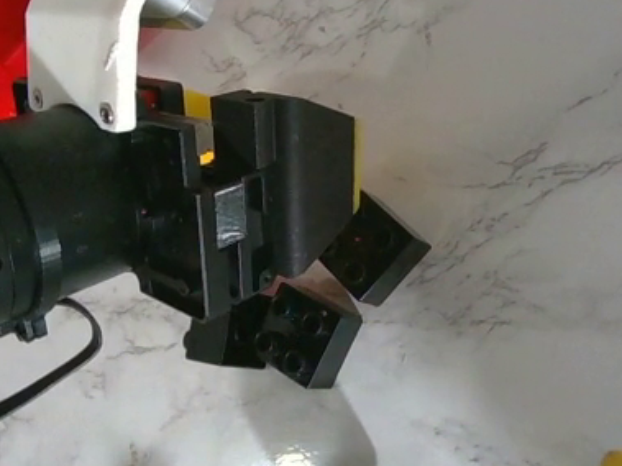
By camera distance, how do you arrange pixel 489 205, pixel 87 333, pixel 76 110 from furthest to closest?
pixel 87 333
pixel 489 205
pixel 76 110

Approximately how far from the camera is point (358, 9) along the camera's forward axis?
29.1cm

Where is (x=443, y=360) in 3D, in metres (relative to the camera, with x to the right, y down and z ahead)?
(0.049, 0.047, 0.240)

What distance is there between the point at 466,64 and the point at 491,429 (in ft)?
0.453

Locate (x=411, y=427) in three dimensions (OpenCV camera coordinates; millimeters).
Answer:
(37, 72, 241)

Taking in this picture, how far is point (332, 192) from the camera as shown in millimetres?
217

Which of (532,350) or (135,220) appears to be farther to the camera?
(532,350)

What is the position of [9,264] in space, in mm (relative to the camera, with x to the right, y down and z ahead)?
(-78, 8, 161)

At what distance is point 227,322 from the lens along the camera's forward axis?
255 mm

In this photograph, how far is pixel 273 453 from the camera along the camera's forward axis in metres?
0.268

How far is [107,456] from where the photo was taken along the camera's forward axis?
314 millimetres

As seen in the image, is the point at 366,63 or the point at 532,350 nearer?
the point at 532,350

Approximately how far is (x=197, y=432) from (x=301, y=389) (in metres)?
0.058

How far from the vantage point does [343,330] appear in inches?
9.79

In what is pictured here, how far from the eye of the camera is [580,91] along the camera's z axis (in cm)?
23.5

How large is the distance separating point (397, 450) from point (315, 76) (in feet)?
0.539

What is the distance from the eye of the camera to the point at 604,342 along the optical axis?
21.5 centimetres

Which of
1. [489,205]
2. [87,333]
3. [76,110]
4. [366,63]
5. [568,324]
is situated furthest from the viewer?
[87,333]

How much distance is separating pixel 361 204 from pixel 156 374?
137 millimetres

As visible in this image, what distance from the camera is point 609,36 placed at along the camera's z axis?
0.234m

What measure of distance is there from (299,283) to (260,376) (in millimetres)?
44

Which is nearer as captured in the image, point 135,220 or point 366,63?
point 135,220

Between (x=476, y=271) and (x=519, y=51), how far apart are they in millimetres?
85
